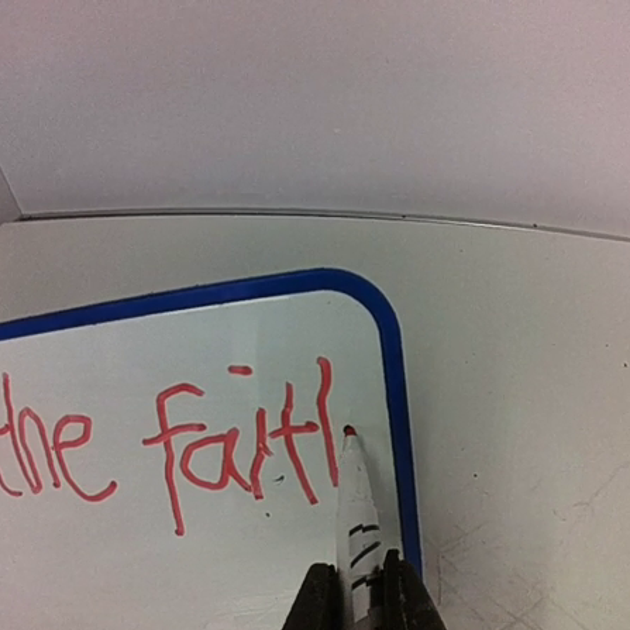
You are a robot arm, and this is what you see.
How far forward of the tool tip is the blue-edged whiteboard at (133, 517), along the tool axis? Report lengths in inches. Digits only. 1.8
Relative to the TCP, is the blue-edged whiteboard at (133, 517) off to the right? No
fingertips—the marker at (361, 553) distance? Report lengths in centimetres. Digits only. 1.0
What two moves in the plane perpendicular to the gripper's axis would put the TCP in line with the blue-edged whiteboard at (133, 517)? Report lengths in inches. left: 3.2, down: 1.4
